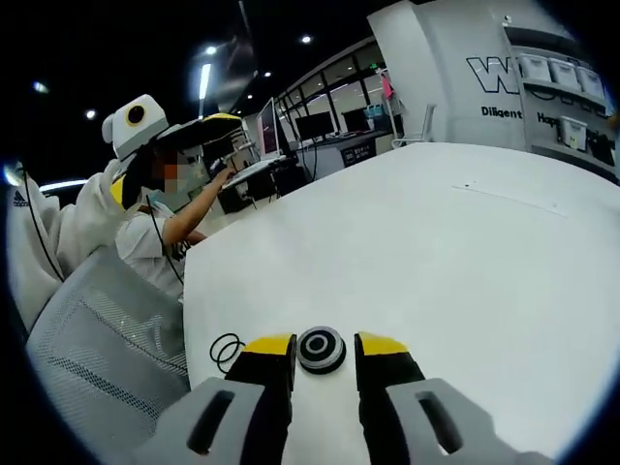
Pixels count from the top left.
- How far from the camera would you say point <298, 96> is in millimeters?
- around 4151mm
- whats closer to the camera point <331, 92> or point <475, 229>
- point <475, 229>
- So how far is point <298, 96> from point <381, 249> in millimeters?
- around 5254mm
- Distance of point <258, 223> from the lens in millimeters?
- around 505mm
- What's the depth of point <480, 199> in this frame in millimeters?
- around 300mm
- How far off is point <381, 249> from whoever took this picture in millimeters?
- around 272mm
